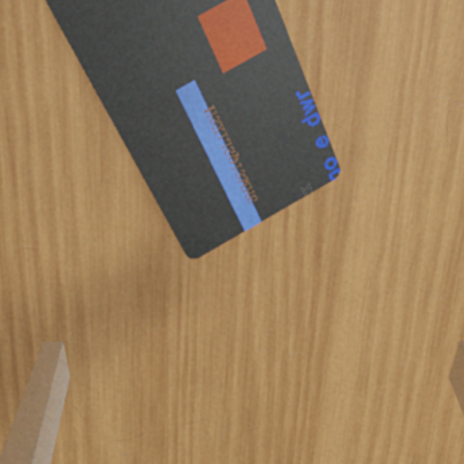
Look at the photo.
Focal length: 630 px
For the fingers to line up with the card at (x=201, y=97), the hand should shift 1.2 centimetres left.
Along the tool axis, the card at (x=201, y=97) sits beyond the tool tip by 7.3 centimetres.
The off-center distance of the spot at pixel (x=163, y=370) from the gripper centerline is 2.3 centimetres left.
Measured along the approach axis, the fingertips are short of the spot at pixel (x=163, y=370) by 5.0 centimetres.
